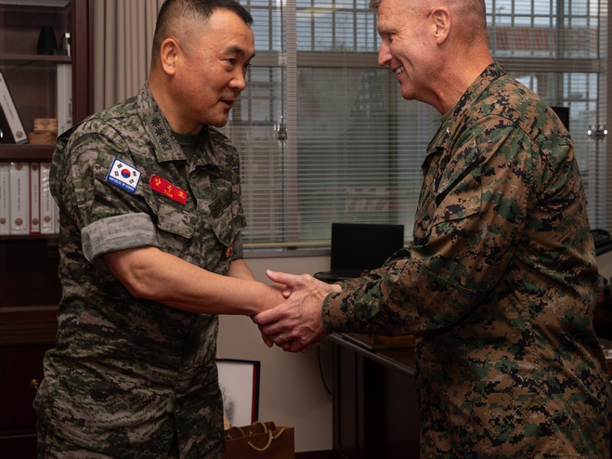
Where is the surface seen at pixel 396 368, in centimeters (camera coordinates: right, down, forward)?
(33, 51, 332)

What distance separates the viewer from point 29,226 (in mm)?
3615

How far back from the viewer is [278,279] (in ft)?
7.41

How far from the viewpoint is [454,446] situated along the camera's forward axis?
1.75m

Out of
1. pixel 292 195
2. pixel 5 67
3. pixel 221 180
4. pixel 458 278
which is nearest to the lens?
pixel 458 278

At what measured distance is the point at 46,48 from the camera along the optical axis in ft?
11.8

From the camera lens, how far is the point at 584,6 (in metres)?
4.82

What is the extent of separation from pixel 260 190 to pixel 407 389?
1335 mm

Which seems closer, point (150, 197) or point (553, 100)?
point (150, 197)

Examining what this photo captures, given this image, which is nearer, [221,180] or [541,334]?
[541,334]

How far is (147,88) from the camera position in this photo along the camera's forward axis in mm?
1981

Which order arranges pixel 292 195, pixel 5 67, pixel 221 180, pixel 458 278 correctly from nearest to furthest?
pixel 458 278 < pixel 221 180 < pixel 5 67 < pixel 292 195

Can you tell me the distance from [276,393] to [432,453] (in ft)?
8.69

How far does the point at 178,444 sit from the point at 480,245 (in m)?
0.74

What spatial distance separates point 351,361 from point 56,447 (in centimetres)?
231

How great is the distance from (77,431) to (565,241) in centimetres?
101

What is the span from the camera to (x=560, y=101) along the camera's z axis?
4780 millimetres

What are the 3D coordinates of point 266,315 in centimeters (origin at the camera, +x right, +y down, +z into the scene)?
(-9, 20, 211)

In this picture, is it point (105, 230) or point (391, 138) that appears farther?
point (391, 138)

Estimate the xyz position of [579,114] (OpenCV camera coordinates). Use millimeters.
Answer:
(1441, -603, 4829)

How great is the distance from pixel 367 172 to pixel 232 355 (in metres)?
1.12

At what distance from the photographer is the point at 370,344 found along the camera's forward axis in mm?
3610

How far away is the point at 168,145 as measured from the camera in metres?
1.90
